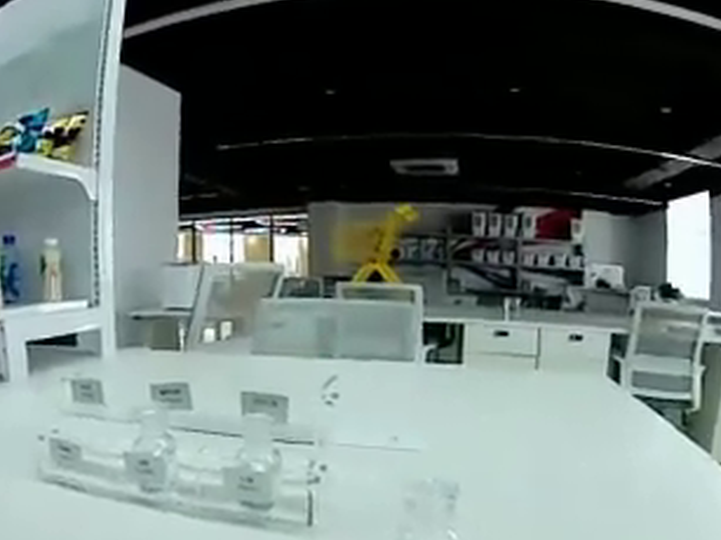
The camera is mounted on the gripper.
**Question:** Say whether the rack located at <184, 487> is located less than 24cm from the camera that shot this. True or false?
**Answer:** False.

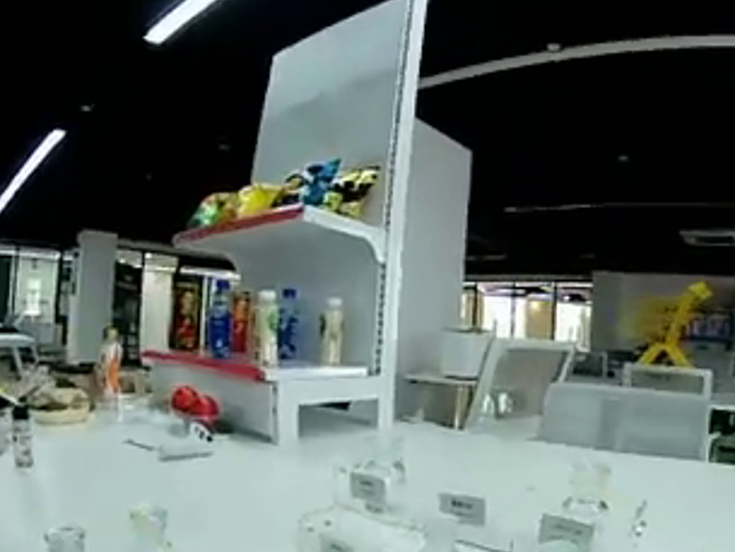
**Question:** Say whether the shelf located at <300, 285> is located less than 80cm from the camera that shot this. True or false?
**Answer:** False.

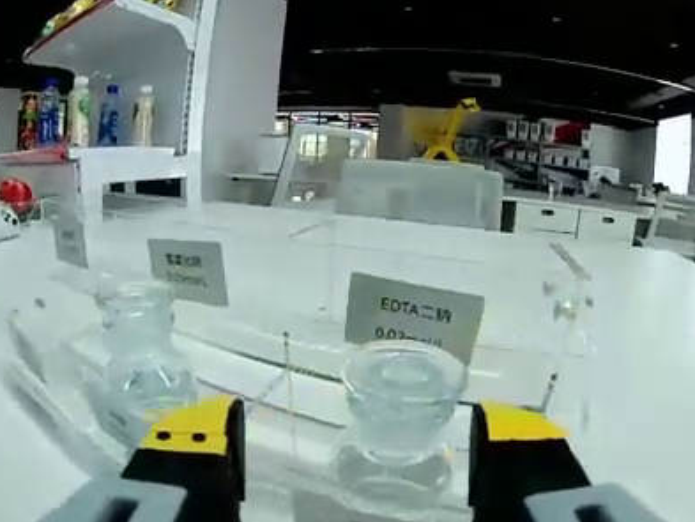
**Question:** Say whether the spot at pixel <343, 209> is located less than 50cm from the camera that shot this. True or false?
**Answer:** False.

